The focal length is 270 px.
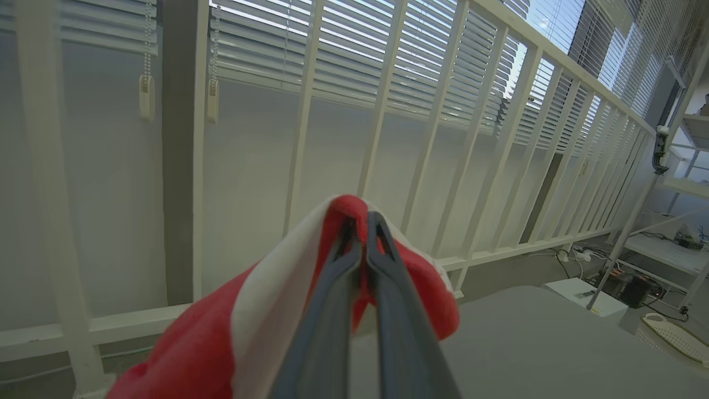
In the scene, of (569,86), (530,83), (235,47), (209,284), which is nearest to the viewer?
(235,47)

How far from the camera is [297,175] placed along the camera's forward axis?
62.0 cm

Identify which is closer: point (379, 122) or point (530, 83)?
point (379, 122)

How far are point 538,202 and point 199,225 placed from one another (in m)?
1.462

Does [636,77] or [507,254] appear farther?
[636,77]

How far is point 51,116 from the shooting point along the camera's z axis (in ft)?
1.221

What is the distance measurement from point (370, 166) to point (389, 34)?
0.313m

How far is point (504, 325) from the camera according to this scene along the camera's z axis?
0.545 m

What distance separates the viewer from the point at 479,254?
116.9 centimetres

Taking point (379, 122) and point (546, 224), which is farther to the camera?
point (546, 224)

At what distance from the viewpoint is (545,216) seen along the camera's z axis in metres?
1.359

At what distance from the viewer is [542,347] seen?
507 millimetres

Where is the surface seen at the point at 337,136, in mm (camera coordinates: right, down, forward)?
(-43, -163, 708)

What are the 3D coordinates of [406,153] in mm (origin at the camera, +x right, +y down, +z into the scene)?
(166, -139, 842)

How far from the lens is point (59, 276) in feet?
1.473

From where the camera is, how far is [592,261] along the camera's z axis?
5.750 feet

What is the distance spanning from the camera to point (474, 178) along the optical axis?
1.025 m

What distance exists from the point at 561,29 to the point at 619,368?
4.056ft

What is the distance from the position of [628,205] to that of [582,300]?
64.70 inches

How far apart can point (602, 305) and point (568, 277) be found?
40.2 cm

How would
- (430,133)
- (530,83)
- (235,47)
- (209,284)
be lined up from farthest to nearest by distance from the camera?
(530,83), (430,133), (209,284), (235,47)

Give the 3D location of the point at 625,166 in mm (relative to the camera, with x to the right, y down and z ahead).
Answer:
(1845, -217, 1760)

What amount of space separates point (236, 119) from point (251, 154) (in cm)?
8.5
